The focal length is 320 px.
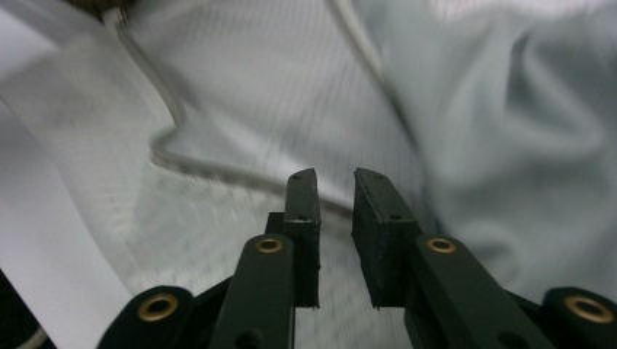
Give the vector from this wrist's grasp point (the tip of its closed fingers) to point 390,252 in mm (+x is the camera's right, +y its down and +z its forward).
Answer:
(11, 12, -37)

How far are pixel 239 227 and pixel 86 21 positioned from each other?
0.199m

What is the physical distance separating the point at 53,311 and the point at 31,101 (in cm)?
12.6

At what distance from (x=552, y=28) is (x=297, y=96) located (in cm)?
15.2

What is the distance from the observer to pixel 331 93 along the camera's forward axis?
176mm

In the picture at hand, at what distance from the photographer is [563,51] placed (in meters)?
0.171

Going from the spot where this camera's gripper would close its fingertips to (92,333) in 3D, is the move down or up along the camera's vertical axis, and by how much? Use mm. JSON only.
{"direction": "down", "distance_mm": 55}

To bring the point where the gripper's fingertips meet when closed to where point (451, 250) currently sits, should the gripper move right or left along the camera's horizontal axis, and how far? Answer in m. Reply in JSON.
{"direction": "right", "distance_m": 0.022}

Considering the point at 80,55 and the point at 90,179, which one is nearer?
the point at 90,179

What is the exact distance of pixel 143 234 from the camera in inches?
5.88

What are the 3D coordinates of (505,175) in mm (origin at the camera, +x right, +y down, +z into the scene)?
(78, 0, 125)

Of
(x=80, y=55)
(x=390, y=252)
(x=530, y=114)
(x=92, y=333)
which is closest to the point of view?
(x=390, y=252)

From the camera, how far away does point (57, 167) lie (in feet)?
0.531

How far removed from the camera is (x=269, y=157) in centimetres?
16.3

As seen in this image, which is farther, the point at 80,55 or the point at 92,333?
the point at 80,55

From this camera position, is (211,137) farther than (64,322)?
Yes

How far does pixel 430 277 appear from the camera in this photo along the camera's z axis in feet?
0.202

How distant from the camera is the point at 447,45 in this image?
179 millimetres

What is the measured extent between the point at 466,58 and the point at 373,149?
0.078 meters

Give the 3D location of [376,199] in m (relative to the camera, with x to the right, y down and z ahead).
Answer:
(0.018, 0.007, 0.084)

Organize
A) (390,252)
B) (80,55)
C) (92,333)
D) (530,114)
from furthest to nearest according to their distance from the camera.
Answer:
(80,55) > (530,114) > (92,333) > (390,252)

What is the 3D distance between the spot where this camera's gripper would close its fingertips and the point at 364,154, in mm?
49

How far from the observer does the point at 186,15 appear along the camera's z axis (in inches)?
8.48

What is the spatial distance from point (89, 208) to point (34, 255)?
0.028 meters

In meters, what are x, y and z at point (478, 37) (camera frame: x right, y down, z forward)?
(0.098, -0.079, 0.181)

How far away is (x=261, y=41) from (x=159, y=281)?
15.1 cm

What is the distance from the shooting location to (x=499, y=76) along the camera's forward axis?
0.539ft
